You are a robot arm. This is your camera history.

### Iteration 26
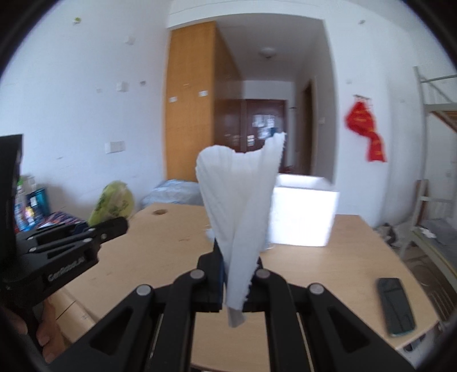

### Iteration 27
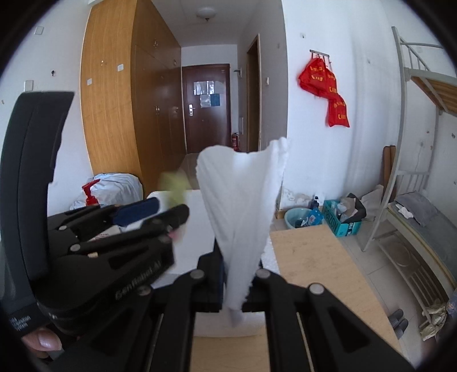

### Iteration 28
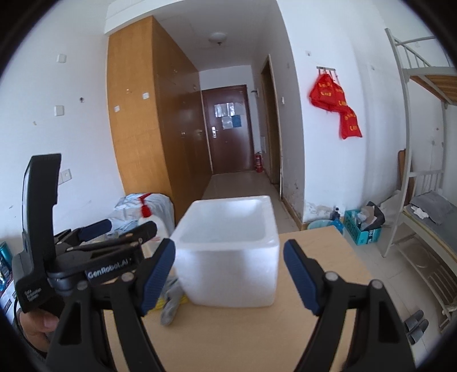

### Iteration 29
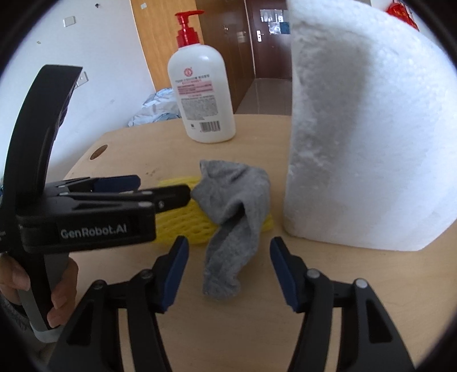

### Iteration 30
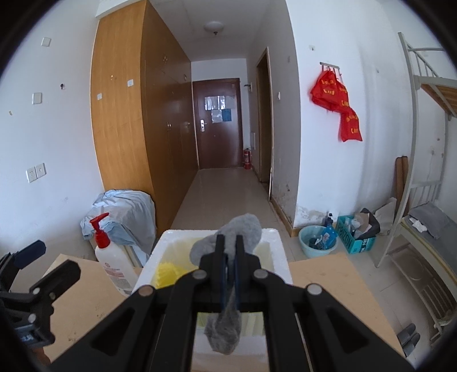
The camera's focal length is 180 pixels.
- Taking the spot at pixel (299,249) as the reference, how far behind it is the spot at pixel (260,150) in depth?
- 1264 millimeters.
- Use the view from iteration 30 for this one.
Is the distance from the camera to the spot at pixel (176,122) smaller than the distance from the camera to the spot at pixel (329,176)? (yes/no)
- No.
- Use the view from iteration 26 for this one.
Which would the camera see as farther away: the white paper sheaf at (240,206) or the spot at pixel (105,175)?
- The spot at pixel (105,175).
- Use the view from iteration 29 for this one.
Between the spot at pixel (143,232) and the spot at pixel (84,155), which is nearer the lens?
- The spot at pixel (143,232).
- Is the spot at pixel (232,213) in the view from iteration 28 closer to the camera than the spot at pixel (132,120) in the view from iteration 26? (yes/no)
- Yes.
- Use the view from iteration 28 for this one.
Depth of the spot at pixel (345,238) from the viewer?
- 1374 millimeters.
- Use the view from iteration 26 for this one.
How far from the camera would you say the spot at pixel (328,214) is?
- 366 millimeters.
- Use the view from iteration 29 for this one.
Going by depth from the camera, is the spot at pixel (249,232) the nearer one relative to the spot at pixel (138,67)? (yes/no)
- Yes.
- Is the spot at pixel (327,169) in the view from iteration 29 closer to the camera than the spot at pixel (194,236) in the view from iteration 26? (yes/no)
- Yes.
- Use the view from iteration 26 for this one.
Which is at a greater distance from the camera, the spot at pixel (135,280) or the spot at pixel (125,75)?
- The spot at pixel (125,75).
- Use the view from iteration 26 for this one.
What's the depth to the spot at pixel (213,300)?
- 65 millimeters.
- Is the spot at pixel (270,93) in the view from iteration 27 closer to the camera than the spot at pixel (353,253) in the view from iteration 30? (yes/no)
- No.
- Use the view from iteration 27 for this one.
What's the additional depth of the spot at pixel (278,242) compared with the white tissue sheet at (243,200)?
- 289 millimeters.
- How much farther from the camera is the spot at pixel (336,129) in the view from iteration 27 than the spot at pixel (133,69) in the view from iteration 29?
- 262 millimeters.
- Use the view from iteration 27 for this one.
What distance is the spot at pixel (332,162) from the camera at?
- 1406 millimeters.
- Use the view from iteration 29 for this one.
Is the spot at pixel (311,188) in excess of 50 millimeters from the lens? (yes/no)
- Yes.
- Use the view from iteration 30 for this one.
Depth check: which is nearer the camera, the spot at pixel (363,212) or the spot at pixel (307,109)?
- The spot at pixel (307,109).
